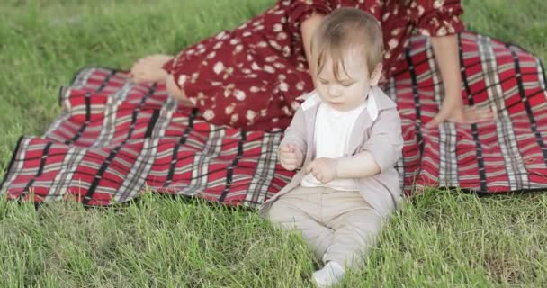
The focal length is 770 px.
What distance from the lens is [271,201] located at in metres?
2.65

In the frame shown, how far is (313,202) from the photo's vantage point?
2.56m

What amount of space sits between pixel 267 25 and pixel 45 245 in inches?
57.0

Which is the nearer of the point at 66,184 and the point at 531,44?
the point at 66,184

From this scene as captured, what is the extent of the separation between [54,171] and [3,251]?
0.60 meters

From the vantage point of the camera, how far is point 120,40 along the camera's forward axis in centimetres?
439

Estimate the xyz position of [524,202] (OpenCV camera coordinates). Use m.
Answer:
(0.87, 0.20, 2.66)

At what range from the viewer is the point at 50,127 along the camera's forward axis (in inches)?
139

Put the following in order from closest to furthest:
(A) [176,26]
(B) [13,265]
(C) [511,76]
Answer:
(B) [13,265] → (C) [511,76] → (A) [176,26]

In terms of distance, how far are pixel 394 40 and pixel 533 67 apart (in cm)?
67

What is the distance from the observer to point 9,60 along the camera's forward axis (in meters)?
4.25

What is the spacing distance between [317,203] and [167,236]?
1.64 feet

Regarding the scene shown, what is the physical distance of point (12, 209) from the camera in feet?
9.15

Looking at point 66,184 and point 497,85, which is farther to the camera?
point 497,85

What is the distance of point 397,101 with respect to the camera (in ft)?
11.5

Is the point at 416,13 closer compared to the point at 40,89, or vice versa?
the point at 416,13

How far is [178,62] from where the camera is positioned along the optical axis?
3.60 m

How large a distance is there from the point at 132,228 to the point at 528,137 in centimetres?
161

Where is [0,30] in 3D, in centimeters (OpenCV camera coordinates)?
(-159, -66, 448)

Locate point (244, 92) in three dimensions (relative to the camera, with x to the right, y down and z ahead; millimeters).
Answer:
(-127, -224, 3336)

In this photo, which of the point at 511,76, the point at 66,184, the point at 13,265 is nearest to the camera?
the point at 13,265

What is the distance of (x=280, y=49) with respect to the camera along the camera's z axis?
3.44 m

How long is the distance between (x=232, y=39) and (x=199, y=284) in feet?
4.89
